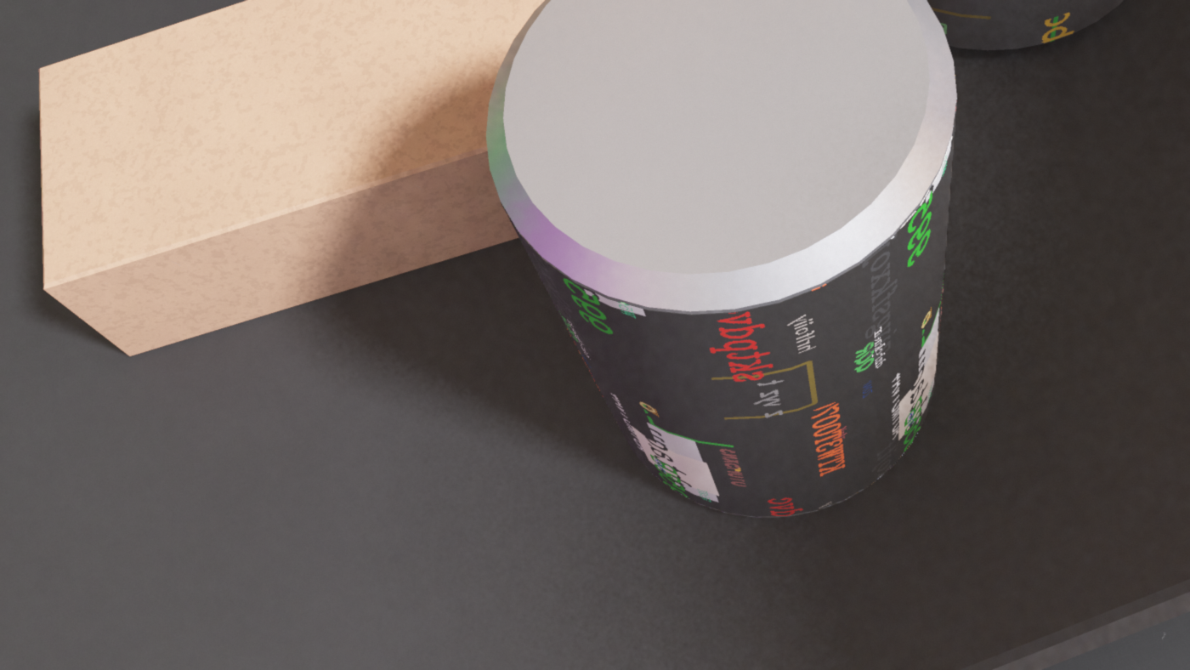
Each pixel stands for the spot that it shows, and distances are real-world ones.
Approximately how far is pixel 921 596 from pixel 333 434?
0.142 metres

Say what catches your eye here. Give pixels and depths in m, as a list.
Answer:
- box (268, 159): 0.302 m

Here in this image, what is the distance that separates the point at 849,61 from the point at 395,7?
0.151m

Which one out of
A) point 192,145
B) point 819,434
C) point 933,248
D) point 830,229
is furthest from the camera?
point 192,145

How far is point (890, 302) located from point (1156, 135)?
0.440 feet

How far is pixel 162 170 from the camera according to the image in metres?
0.307

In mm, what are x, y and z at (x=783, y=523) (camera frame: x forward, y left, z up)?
(281, -41, -41)

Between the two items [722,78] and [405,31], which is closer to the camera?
[722,78]

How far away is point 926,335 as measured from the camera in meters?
0.239

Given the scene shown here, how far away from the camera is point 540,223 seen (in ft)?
0.646

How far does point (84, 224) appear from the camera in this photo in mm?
305

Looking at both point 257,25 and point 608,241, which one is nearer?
point 608,241

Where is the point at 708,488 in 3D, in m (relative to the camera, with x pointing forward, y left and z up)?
(0.268, -0.023, -0.032)

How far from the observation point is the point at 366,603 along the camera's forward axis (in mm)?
293

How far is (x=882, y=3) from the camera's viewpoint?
0.200 metres

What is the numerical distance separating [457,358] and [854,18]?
14.7 cm

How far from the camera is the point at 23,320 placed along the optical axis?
0.347 metres

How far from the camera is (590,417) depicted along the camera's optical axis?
30.1 cm
